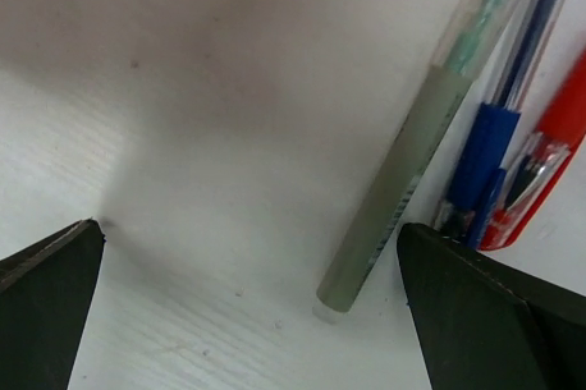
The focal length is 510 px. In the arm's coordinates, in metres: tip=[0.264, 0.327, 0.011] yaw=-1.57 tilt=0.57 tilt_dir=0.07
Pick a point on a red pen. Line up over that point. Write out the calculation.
Red pen: at (548, 152)
Where the gripper would land: (247, 227)
Offset right in the image: about 0.084 m
Offset up in the image: about 0.025 m
Image right, in the arm's axes = (cos(yaw), sin(yaw)) = (cos(-1.57), sin(-1.57)) = (0.001, -1.000)
Image up, in the arm's axes = (-sin(yaw), cos(yaw)) = (1.000, 0.001)
Move = offset right * image right + offset up * image up = 0.084 * (0.001, -1.000) + 0.025 * (1.000, 0.001) = (0.025, -0.084) m
New position = tip + move = (0.264, 0.327) + (0.025, -0.084) = (0.289, 0.243) m
Distance to move = sqrt(0.025^2 + (-0.084)^2) = 0.088 m
Lined up already (within 0.02 m)? 0.088 >= 0.02, so no
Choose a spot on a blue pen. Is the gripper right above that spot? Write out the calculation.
Blue pen: at (474, 191)
Where the gripper would land: (247, 227)
Offset right in the image: about 0.064 m
Offset up in the image: about 0.015 m
Image right, in the arm's axes = (cos(yaw), sin(yaw)) = (cos(-1.57), sin(-1.57)) = (0.001, -1.000)
Image up, in the arm's axes = (-sin(yaw), cos(yaw)) = (1.000, 0.001)
Move = offset right * image right + offset up * image up = 0.064 * (0.001, -1.000) + 0.015 * (1.000, 0.001) = (0.015, -0.064) m
New position = tip + move = (0.264, 0.327) + (0.015, -0.064) = (0.279, 0.263) m
Distance to move = sqrt(0.015^2 + (-0.064)^2) = 0.066 m
Lined up (within 0.02 m)? 0.066 >= 0.02, so no
